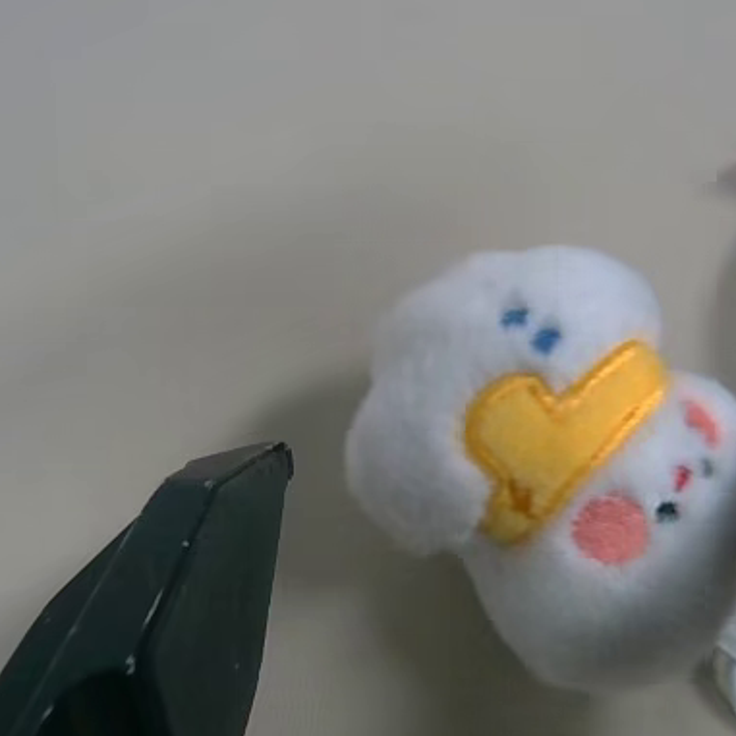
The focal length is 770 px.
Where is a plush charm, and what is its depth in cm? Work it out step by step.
Location: (553, 454)
Edges: (401, 300), (729, 608)
Size in pixels = sqrt((729 - 401)^2 + (608 - 300)^2) = 450 px
Physical size: about 6.1 cm
Depth = focal length * physical size / size in pixels = 770 * 6.1 / 450 = 10.4 cm
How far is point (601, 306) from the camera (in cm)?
10.3
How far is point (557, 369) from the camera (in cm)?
10.1
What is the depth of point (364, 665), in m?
0.115
